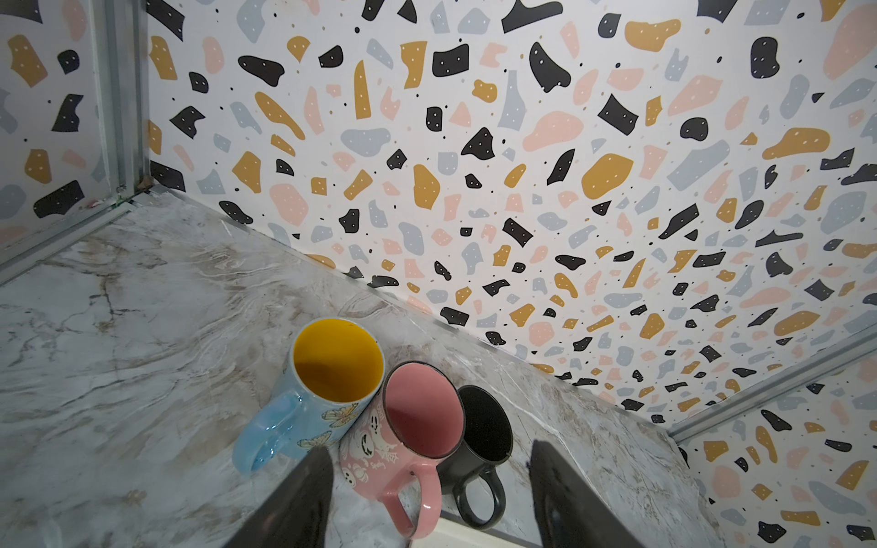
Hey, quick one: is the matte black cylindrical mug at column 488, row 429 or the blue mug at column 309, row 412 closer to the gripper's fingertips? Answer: The blue mug.
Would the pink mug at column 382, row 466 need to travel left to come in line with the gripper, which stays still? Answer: No.
